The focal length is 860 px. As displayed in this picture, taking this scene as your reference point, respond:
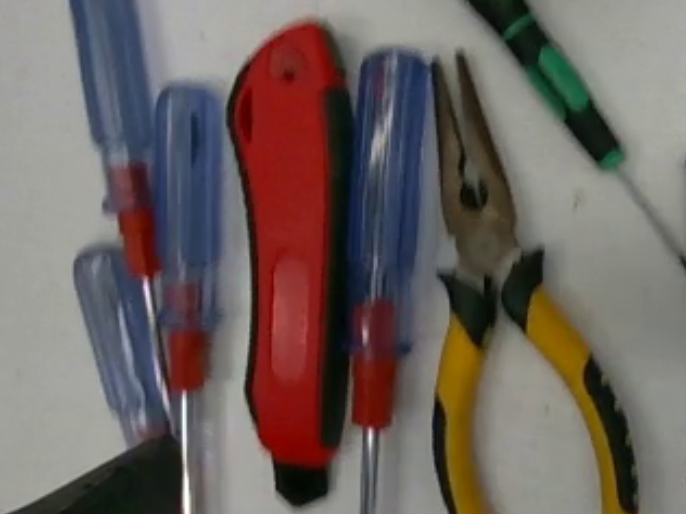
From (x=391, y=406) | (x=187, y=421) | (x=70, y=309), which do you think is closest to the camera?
(x=391, y=406)

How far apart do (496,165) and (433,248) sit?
0.035 m

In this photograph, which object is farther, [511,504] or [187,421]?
[187,421]

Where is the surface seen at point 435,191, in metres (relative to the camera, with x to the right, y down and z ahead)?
(0.030, -0.021, 0.276)

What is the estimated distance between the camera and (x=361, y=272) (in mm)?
269

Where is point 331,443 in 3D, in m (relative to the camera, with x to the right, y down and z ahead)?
(-0.004, 0.063, 0.284)

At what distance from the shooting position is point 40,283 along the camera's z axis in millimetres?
329

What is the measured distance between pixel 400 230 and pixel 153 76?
0.107 m

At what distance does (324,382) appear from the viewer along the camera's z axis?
0.276 meters

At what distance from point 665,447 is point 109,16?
229 mm

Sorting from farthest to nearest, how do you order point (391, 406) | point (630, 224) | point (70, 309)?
1. point (70, 309)
2. point (391, 406)
3. point (630, 224)

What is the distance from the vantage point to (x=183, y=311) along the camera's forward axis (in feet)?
0.963

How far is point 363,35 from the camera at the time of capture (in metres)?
0.281

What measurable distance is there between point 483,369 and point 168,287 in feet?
0.358

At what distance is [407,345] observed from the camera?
0.272m

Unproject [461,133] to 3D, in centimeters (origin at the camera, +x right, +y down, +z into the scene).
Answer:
(3.7, -3.8, 26.5)

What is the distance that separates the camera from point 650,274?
0.831 ft

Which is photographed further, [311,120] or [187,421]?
[187,421]

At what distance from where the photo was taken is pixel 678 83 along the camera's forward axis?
0.815ft

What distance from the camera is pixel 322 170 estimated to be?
0.268 meters

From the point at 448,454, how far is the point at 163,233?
0.120 m

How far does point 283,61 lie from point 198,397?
4.77 inches

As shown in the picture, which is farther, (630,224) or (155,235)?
(155,235)
